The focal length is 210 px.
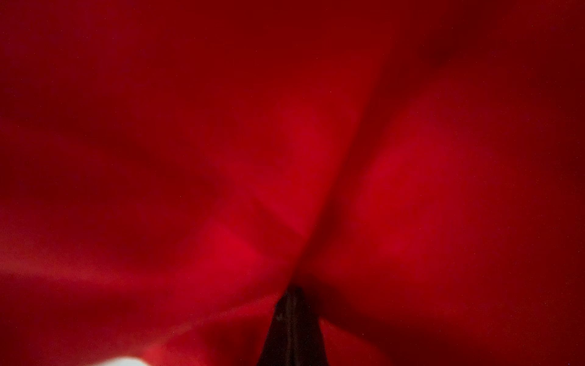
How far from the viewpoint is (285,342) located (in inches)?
2.52

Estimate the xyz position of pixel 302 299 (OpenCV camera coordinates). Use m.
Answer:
(0.004, 0.045, 0.083)

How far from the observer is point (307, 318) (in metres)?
0.074

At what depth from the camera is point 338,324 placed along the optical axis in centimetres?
8.2

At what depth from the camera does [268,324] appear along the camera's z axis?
97 mm

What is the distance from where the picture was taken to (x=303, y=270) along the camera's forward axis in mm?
96

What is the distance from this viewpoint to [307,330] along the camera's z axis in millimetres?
68

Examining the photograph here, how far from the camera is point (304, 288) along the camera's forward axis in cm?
9.2

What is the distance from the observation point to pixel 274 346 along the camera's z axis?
0.062 metres

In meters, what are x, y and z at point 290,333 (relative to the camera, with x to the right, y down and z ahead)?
(0.000, 0.047, 0.067)

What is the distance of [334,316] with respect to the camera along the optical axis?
0.084 metres
